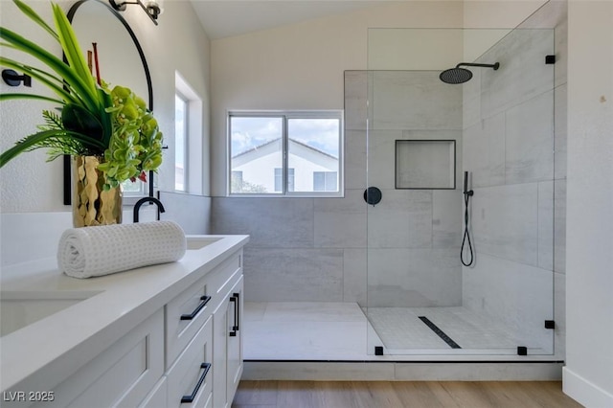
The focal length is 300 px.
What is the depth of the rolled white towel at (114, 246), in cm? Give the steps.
Endpoints: (57, 256), (186, 241)
Real size: about 31.1 cm
Size in pixels = sqrt((186 - 57)^2 + (256 - 241)^2) = 130 px
Depth = focal length * real size / size in pixels = 300 * 31.1 / 130 = 71.8 cm
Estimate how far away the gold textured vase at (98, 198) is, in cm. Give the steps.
Endpoints: (95, 156), (95, 226)
Real size: about 19.3 cm
Size in pixels = 226 - 156 = 70 px
Depth = focal length * real size / size in pixels = 300 * 19.3 / 70 = 82.7 cm
